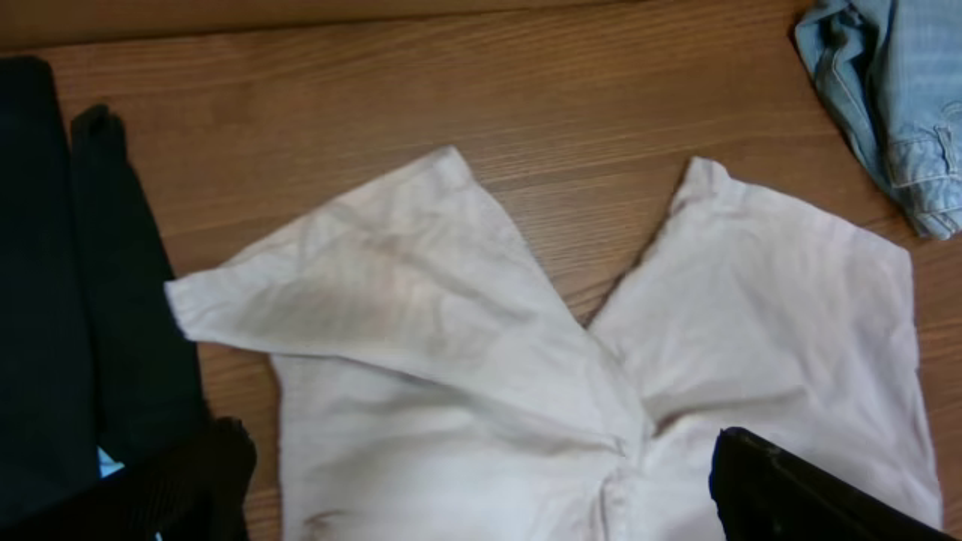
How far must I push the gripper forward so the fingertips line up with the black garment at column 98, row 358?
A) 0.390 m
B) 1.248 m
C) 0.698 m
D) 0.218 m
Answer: D)
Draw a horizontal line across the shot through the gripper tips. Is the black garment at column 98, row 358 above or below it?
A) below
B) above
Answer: B)
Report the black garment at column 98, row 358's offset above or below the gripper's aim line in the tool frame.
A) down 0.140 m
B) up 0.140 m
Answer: A)
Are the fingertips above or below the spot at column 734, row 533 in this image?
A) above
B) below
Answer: A)
